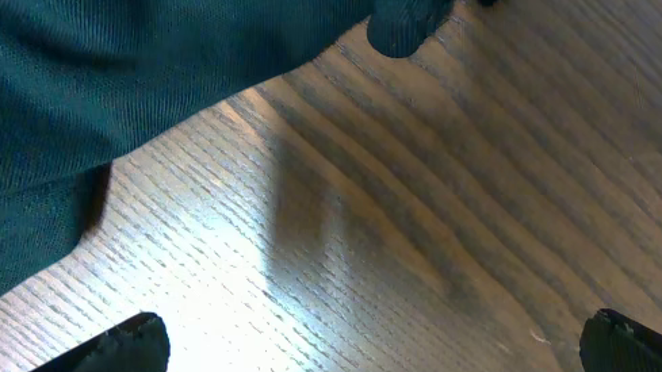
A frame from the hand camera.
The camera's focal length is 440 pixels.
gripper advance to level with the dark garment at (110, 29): 5.8 cm.
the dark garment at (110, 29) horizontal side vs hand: Left.
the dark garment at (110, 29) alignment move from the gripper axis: 7.5 cm left; 5.6 cm up.
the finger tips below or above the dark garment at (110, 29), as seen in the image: Below.
